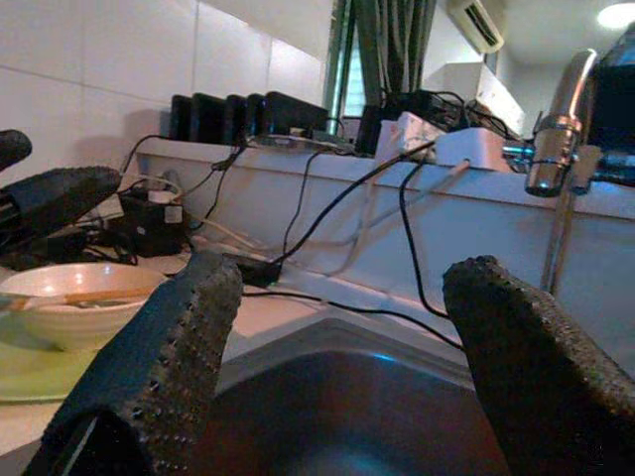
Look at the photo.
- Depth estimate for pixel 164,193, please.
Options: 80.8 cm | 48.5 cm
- 80.8 cm
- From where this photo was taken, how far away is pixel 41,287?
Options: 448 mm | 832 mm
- 448 mm
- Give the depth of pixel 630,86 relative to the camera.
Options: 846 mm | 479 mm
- 479 mm
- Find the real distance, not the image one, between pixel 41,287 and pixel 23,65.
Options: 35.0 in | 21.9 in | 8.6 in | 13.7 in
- 21.9 in
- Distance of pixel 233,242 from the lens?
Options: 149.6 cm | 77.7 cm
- 77.7 cm
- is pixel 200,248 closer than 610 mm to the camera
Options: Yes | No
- No
